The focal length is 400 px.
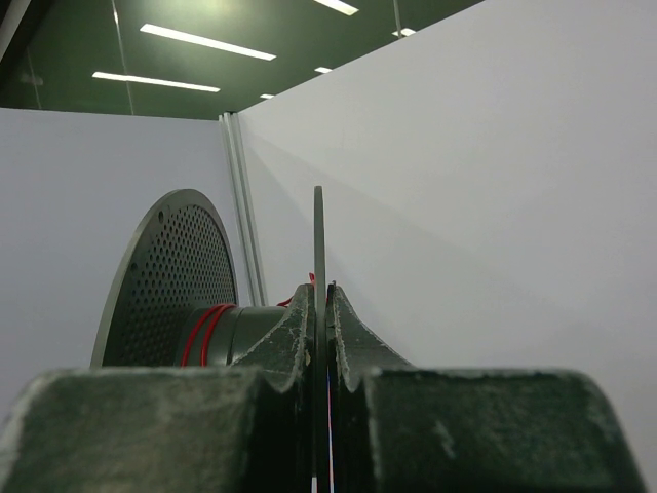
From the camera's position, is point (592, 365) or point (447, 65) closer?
point (592, 365)

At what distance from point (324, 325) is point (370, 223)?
0.619 m

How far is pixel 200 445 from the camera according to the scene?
0.098 ft

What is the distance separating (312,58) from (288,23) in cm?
14.0

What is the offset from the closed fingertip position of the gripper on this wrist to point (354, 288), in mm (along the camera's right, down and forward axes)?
(55, 60, 615)

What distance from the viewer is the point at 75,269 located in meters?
0.696

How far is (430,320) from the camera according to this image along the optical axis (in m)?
0.665

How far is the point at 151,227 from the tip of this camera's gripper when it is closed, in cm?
6.9

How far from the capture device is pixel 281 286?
0.905 m

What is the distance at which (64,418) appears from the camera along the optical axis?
0.031 metres

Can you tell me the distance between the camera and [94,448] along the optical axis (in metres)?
0.030

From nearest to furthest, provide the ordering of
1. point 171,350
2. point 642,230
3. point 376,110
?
point 171,350, point 642,230, point 376,110

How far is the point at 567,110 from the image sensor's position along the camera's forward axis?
1.608 ft

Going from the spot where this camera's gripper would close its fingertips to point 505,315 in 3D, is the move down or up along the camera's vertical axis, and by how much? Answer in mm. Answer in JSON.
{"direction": "down", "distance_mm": 81}

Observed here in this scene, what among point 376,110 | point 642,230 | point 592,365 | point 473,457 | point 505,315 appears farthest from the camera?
point 376,110

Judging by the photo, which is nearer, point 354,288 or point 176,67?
point 354,288

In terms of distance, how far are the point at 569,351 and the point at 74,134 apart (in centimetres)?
85.8

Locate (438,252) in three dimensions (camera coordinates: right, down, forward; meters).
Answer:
(0.177, 0.008, 0.635)

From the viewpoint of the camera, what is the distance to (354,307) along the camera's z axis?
772mm

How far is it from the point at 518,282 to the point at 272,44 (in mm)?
1052

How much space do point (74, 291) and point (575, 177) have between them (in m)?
0.792

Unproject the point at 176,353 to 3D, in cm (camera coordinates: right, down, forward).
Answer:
(-6.2, 4.4, 16.3)

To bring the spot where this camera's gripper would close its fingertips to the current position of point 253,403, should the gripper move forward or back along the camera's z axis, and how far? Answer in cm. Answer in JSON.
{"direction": "back", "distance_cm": 11.7}

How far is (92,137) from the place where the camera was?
2.373ft

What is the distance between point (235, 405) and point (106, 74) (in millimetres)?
2097

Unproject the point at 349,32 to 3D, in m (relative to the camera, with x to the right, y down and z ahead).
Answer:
(0.060, -0.568, 1.056)

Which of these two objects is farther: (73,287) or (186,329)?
(73,287)
